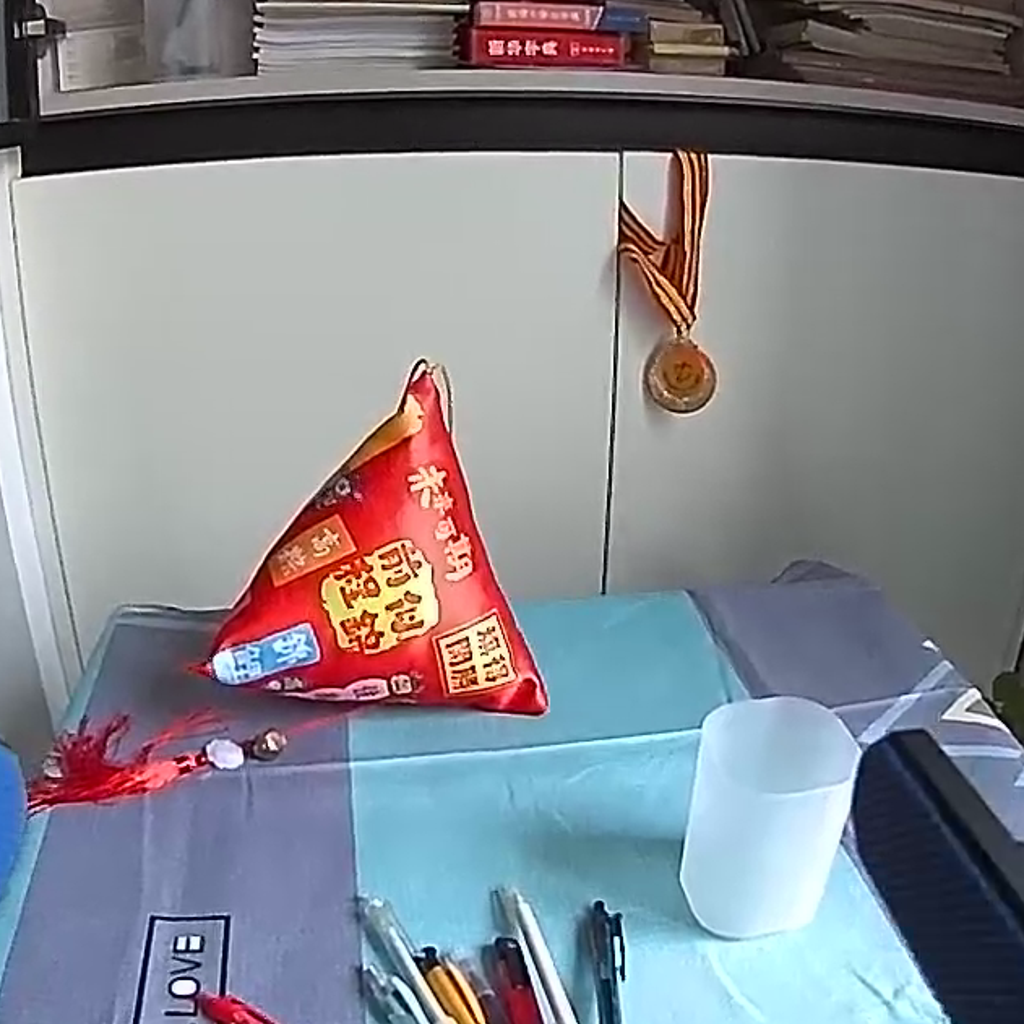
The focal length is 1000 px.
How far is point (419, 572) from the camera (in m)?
0.55
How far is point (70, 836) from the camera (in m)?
0.47
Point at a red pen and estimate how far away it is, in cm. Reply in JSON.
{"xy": [216, 1010], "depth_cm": 36.7}
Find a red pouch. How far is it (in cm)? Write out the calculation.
Location: (378, 599)
Opposite edges: (225, 620), (477, 539)
Apparent span = √((477 - 225)² + (620 - 539)²) = 265 px
Actual span ≈ 14.8 cm
Distance = focal length · actual span / apparent span = 1000 · 14.8 / 265 = 55.8 cm
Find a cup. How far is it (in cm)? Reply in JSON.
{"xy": [774, 760], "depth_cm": 43.9}
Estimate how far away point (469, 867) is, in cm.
46.4
